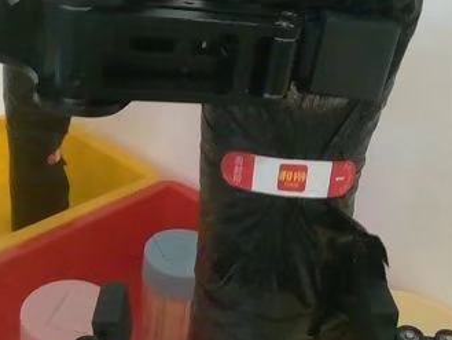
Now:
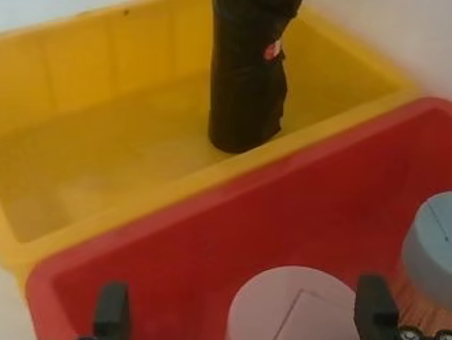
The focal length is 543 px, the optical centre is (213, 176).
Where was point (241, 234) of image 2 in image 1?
[36, 282]
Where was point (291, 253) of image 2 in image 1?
hidden
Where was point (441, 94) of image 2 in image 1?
[175, 179]
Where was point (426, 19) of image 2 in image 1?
[158, 132]
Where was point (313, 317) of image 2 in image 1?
[78, 302]
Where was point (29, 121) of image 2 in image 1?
out of view
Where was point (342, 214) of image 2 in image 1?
[114, 267]
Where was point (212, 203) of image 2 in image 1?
[12, 256]
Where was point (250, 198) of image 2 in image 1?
[40, 253]
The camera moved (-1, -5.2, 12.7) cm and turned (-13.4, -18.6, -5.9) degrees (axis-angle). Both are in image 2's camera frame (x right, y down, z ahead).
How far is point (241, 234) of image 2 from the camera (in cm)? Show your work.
Match in image 1: (36, 282)
Lens distortion: small
Without the rotation = (36, 282) rotated by (13.4, 18.6, 5.9) degrees = (217, 142)
Disparity in y = 142 - 234 = -92 px
Pixels from centre = 142 - 176 = -34 px
Depth = (focal length * move down - pixels from centre * move ahead) / disparity = (543 * (-5.2) - (-34) * 12.7) / (-92) = (-2823.6 - (-431.8)) / (-92) = -2391.8 / (-92) = 26.0 cm
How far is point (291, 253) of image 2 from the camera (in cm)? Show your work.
Match in image 1: hidden, so can't triangulate
Estimated depth: about 29.4 cm
